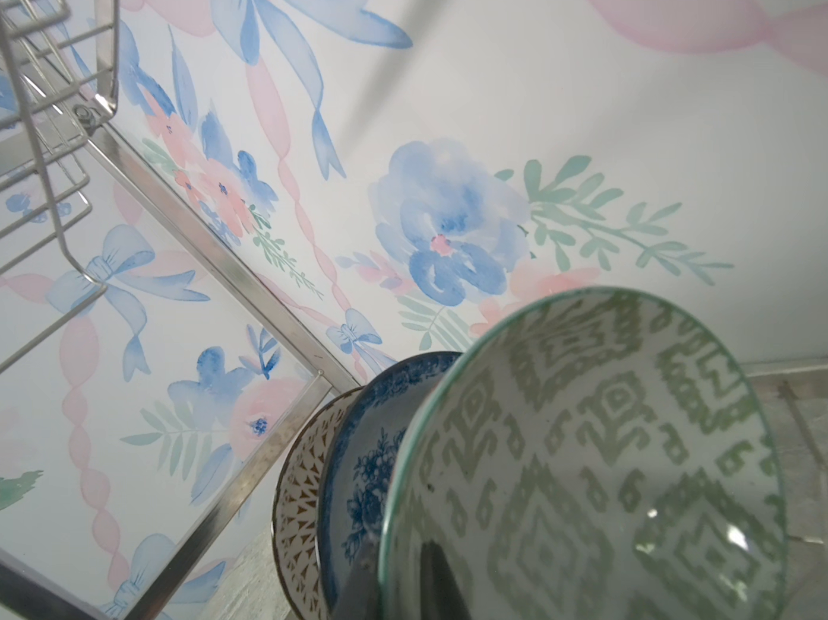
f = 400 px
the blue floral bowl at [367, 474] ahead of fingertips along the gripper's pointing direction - 5.7 centimeters
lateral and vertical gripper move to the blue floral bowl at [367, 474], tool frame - left by 1.6 centimeters, down by 2.8 centimeters
